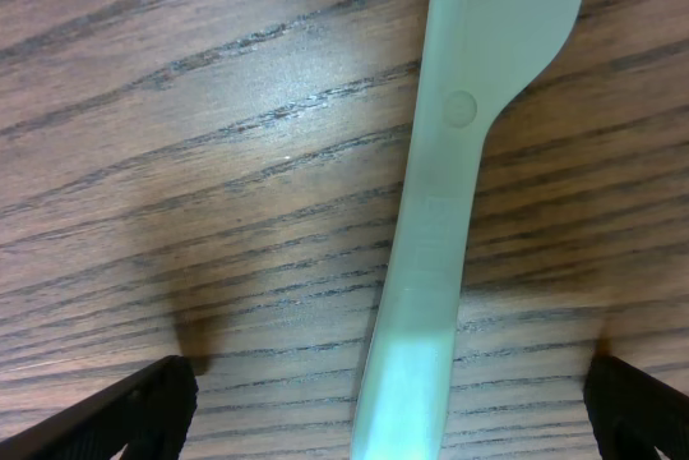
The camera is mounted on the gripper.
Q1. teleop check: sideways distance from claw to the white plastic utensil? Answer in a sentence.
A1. I'd say 1.7 cm to the right.

